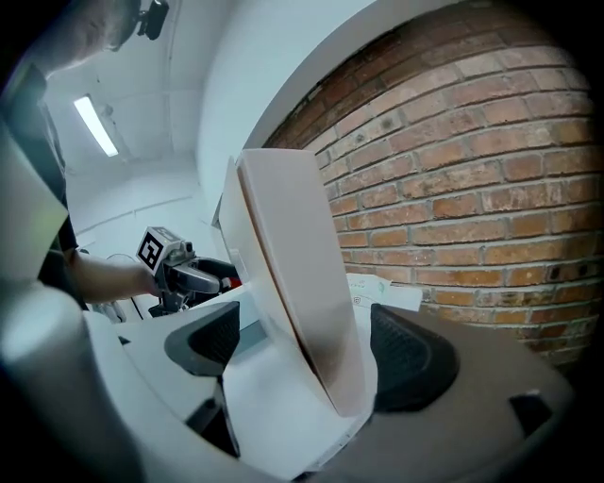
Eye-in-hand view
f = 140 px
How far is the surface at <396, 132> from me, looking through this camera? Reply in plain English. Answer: Measured from the camera, the surface at <396, 132> is 10.5 inches away.
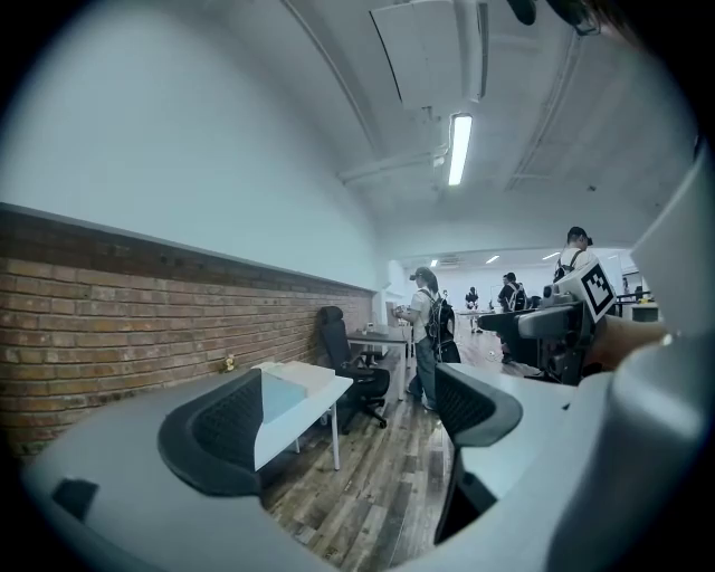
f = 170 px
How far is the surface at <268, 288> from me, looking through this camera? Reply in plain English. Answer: Measured from the camera, the surface at <268, 288> is 43.8 inches away.
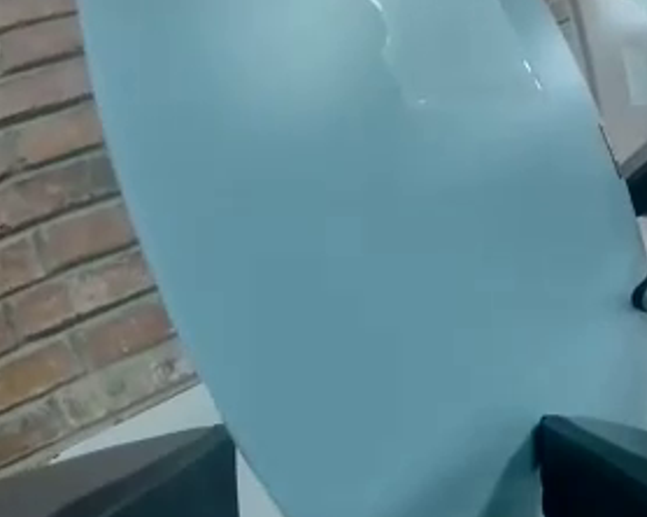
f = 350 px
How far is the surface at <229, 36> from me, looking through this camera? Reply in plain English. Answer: Measured from the camera, the surface at <229, 36> is 2.6 inches away.
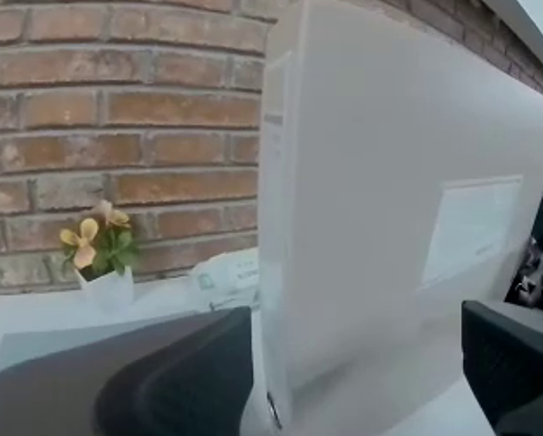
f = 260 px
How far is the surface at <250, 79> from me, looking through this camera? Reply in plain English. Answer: Measured from the camera, the surface at <250, 79> is 15.4 inches away.
